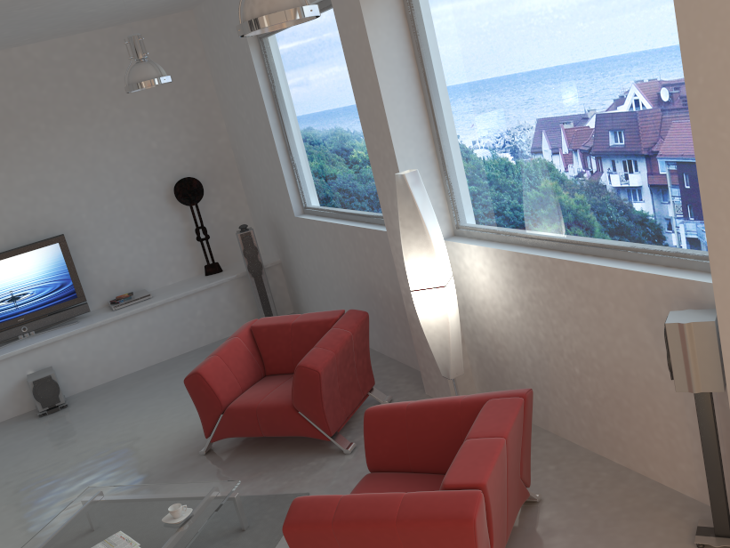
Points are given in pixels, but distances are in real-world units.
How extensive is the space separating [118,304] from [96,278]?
0.48 meters

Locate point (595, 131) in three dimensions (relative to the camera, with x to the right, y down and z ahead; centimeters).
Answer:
(115, -71, 397)

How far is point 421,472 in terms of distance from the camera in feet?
13.6

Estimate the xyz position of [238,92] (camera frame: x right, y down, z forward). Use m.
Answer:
(-1.32, -1.89, 8.21)

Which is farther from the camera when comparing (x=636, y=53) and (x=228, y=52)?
(x=228, y=52)

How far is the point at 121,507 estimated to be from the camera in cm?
474

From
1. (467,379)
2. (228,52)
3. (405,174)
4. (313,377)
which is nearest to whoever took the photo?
(405,174)

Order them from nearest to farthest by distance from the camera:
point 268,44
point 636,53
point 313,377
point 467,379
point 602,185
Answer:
point 636,53 < point 602,185 < point 313,377 < point 467,379 < point 268,44

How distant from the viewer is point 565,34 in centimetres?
393

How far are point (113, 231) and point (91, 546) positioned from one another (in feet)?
15.9

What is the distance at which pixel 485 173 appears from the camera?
16.2 feet

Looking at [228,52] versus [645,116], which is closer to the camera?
[645,116]

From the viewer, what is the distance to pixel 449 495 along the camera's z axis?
322 centimetres

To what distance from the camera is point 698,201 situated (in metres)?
3.54

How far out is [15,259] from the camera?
7.97 meters

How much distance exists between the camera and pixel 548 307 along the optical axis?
459 cm

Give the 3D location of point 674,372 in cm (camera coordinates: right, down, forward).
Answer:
(133, 42, 344)

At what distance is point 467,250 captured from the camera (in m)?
5.18

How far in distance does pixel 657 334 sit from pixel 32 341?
6291 millimetres

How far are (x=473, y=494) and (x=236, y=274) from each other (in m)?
5.81

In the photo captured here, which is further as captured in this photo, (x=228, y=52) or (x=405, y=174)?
(x=228, y=52)

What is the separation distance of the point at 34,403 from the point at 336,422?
13.1 feet

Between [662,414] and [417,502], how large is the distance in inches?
59.5
